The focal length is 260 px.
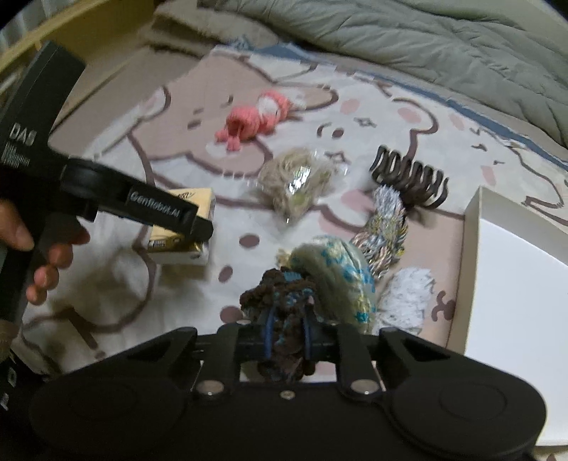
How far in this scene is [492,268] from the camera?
24.6 cm

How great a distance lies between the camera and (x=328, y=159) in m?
0.337

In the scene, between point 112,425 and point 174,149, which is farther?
point 174,149

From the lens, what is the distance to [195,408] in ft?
0.152

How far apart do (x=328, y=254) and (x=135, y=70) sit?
81.2cm

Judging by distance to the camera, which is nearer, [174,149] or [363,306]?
[363,306]

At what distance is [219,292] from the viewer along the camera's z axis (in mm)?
246

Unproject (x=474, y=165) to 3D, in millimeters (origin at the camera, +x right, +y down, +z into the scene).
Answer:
(297, -129, 332)

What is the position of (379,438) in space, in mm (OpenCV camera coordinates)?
(17, 37, 38)

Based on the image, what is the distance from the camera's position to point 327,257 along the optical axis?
0.168 metres

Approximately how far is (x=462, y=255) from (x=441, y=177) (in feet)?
0.309

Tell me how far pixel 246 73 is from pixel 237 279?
453 millimetres

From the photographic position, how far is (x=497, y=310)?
22.0cm

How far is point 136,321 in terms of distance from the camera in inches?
9.10

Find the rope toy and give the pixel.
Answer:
[319, 280]

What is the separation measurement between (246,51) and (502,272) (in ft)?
2.126

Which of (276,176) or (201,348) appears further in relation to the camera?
(276,176)

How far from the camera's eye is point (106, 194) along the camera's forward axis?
0.349 ft

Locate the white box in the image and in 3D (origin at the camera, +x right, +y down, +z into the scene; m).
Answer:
(475, 213), at (0.212, -0.037, 0.245)
